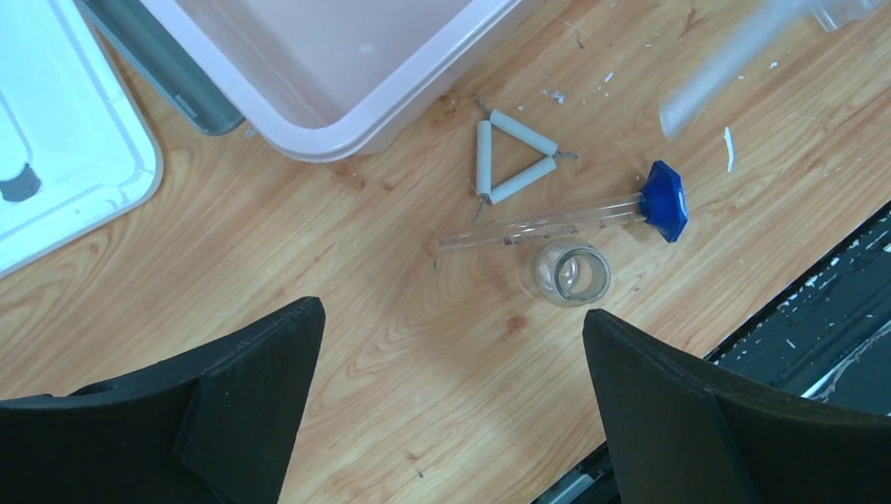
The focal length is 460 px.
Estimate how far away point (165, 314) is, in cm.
34.5
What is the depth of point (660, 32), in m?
0.339
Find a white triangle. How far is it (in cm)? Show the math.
Pixel: (512, 158)
Edge pixels: (478, 157), (553, 158)
Span in pixels = sqrt((553 - 478)^2 + (158 - 157)^2) = 75 px
Actual span: about 5.6 cm
Depth = focal length * actual span / span in pixels = 460 * 5.6 / 75 = 34.3 cm
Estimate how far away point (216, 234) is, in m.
0.343
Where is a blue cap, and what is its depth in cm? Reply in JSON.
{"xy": [663, 202], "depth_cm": 30.4}
